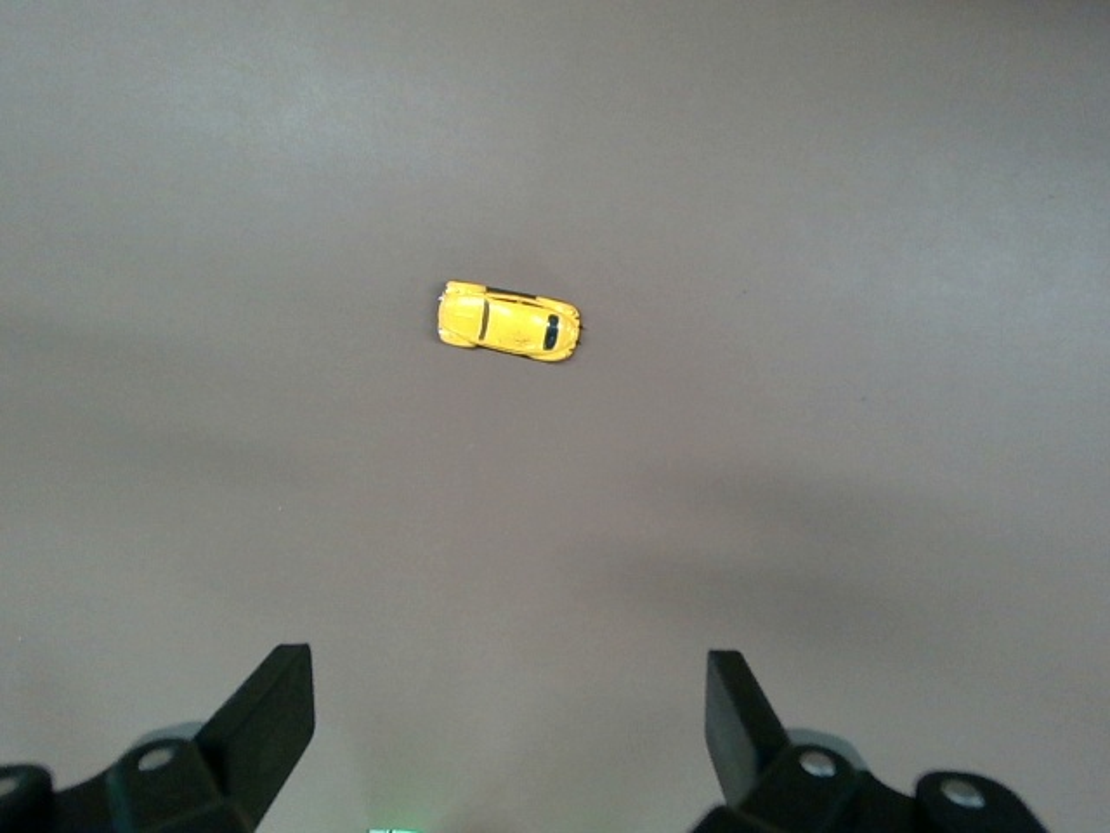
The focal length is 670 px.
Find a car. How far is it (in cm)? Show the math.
Position in the image: (509, 321)
Edges: (437, 310), (580, 335)
Apparent span = √((580 - 437)² + (335 - 310)²) = 145 px
Actual span ≈ 10.9 cm
Depth = focal length · actual span / apparent span = 670 · 10.9 / 145 = 50.4 cm
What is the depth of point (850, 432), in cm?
53.7
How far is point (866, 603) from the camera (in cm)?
56.7
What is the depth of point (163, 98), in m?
0.496
